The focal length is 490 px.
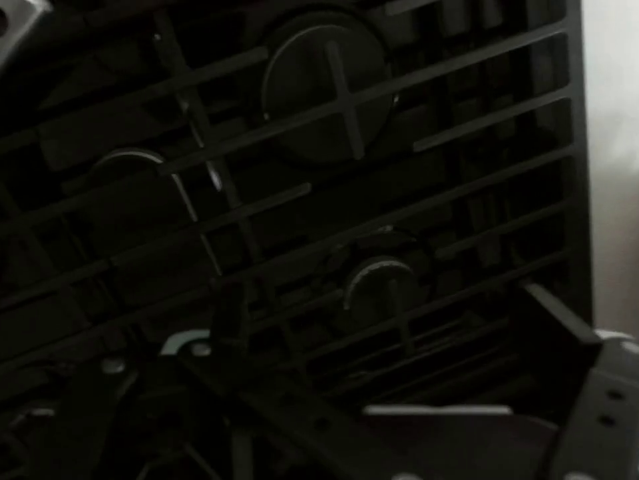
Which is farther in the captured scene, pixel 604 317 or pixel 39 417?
pixel 604 317

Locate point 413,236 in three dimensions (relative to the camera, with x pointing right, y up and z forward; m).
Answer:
(0.089, 0.004, 0.477)

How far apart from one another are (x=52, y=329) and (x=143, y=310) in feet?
0.278

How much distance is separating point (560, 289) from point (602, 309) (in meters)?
0.096

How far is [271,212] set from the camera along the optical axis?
429 mm

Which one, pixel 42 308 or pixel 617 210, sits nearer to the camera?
pixel 42 308

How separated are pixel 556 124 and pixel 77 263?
42.3 cm

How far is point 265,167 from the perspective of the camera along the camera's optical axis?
0.414 m

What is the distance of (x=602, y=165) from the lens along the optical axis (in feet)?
1.606

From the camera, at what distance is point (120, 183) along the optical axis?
1.113 feet

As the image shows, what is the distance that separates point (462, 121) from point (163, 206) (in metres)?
0.268

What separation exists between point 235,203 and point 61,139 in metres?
0.138

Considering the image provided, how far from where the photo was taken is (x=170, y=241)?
0.370 metres

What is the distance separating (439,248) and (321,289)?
11.7 centimetres

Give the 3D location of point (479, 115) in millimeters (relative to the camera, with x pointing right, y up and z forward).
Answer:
(139, 109, 439)

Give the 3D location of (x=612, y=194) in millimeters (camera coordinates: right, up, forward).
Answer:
(291, 45, 508)

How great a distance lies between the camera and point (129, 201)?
38.9cm

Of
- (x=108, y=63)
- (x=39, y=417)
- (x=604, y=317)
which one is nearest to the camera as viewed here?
(x=108, y=63)

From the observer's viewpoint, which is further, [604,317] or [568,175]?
[604,317]

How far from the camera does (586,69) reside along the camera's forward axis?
0.444 metres

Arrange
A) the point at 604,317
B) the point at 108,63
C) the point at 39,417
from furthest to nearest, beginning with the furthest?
the point at 604,317 > the point at 39,417 > the point at 108,63

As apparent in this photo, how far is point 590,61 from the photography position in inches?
17.38

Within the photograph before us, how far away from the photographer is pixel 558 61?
413 millimetres
